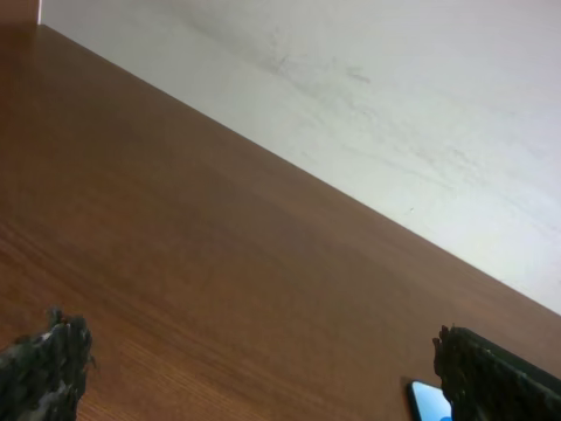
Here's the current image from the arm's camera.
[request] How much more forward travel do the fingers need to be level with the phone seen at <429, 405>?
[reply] approximately 155 mm
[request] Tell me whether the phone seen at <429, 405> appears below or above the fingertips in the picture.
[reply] below
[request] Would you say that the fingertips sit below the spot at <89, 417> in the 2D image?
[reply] no
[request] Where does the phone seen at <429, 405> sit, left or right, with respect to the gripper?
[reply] right
